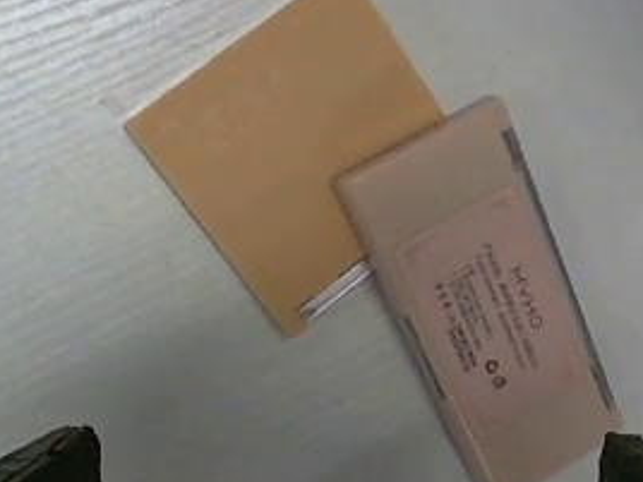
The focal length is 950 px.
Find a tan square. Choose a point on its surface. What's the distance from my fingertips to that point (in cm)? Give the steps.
Where the fingertips would meet: at (343, 453), depth ≈ 14.9 cm
Tan square: at (317, 92), depth ≈ 23.4 cm
Forward = object depth − fingertip depth = 23.4 − 14.9 = 8.5 cm
Right of the fingertips ≈ -0.9 cm
Down from the fingertips ≈ -8.0 cm
Distance = √(forward² + right² + down²) = √(8.5² + (-0.9)² + (-8.0)²) = 11.7 cm
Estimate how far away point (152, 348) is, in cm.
24.3
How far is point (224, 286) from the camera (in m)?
0.24
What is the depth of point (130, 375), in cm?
24.3
